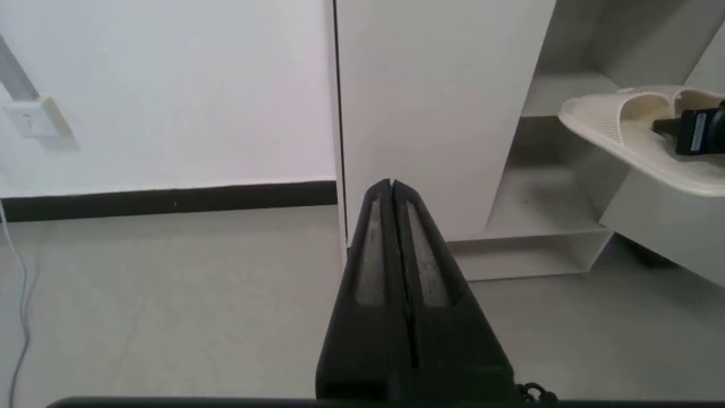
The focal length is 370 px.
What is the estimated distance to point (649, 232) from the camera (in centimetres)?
56.1

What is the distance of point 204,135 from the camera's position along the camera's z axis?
2.318 feet

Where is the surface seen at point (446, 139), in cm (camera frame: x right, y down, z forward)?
(11.1, -9.1, 47.6)

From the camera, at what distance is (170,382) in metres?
0.570

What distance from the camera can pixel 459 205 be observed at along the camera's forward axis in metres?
0.559

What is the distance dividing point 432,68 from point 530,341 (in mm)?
497

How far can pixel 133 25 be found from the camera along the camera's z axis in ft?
1.894

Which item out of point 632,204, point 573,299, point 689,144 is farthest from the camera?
point 573,299

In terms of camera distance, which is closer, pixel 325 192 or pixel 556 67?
pixel 556 67

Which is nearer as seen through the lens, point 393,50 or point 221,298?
point 393,50

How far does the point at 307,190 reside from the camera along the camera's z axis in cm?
79.8

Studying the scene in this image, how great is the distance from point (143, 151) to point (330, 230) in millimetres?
401

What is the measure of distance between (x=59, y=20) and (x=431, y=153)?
61.0 cm

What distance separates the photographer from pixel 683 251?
1.732 ft

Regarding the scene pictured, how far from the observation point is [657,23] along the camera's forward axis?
50.4 centimetres

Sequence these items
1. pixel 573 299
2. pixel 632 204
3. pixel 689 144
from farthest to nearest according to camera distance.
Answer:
pixel 573 299, pixel 632 204, pixel 689 144

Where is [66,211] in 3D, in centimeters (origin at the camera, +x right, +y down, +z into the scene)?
(-62.9, 0.3, 77.1)

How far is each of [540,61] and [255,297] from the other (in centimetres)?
67.9

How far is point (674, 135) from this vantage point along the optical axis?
339 mm

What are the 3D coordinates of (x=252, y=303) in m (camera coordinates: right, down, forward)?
(-0.199, 0.170, 0.667)

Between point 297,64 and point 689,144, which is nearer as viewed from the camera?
point 689,144

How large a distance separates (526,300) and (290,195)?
51.8 cm

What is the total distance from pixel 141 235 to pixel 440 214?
0.622 m
